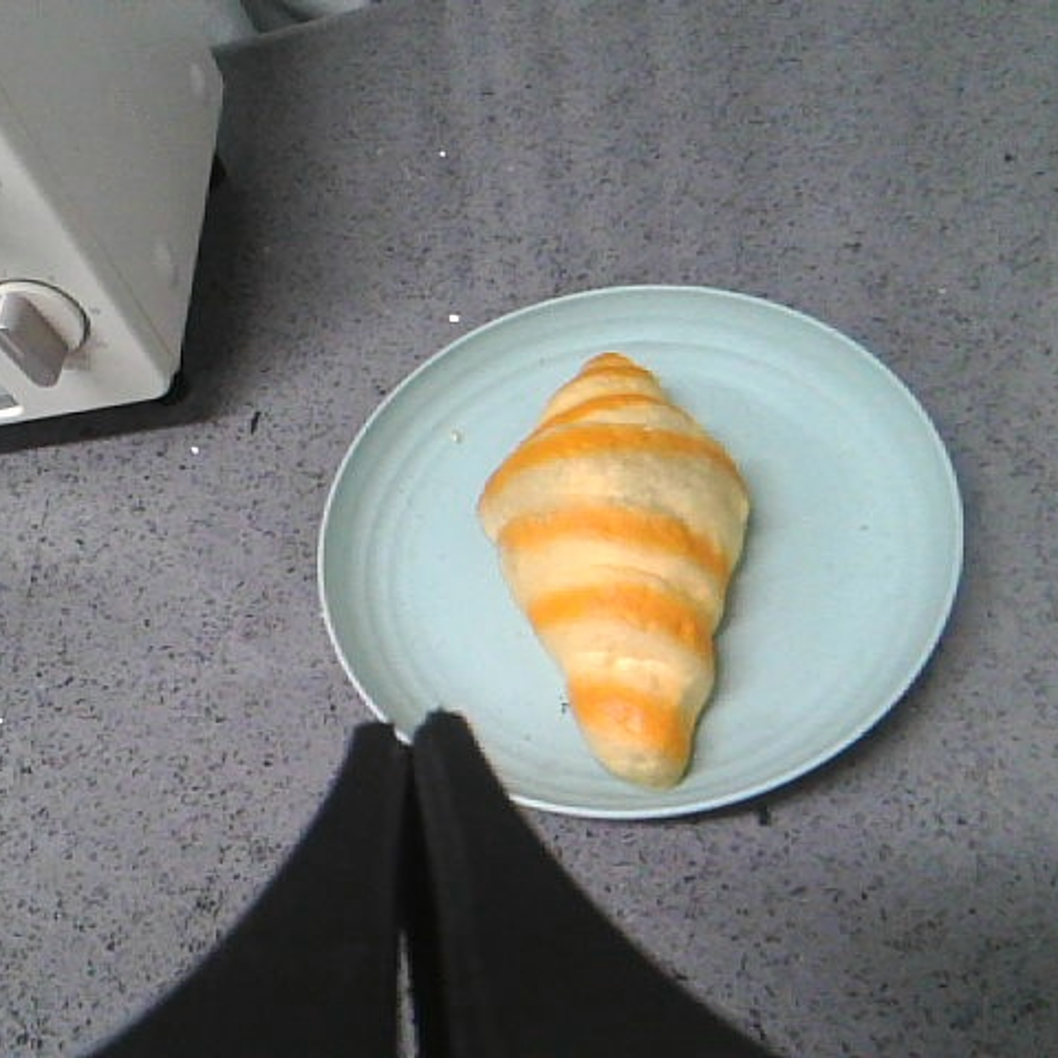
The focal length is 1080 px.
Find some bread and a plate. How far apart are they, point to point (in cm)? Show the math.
Bread: at (613, 516), depth ~ 31.9 cm
Plate: at (851, 556), depth ~ 34.0 cm
Offset in the image plane ~ 7.9 cm
Depth offset = 34.0 - 31.9 = 2.1 cm
Straight-line distance = sqrt(offset in the image plane**2 + depth offset**2) = sqrt(7.9**2 + 2.1**2) = 8.2 cm
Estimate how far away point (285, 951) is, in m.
0.072
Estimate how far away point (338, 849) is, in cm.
8.5
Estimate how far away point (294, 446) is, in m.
0.433
